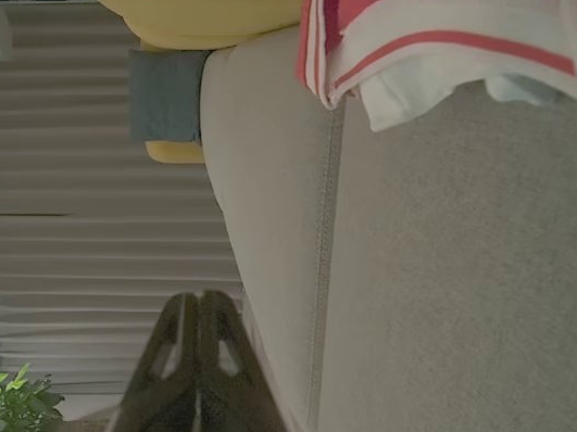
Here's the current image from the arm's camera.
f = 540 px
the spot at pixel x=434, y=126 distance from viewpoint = 0.8 feet.
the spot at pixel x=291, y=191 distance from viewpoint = 2.3 feet.
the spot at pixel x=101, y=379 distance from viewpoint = 13.5 feet.
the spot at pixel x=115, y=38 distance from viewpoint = 11.3 feet.
